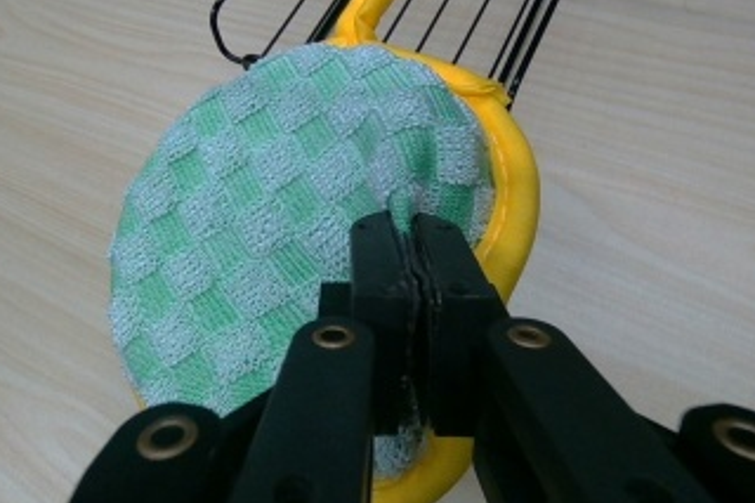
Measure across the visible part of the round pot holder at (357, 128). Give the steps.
Physical size ≈ 11.2 cm
Edge pixels: (112, 268), (502, 107)
Size in pixels = √((502 - 112)² + (268 - 107)²) = 422 px
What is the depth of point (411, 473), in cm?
9.5
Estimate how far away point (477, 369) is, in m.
0.074
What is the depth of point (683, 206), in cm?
22.1
